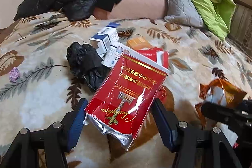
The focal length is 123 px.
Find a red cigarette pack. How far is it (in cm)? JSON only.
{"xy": [127, 93], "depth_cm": 11.1}
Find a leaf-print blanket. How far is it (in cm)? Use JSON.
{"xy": [27, 101], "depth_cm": 17.2}
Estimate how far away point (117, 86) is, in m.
0.114
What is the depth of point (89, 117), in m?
0.098
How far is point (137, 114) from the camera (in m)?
0.100
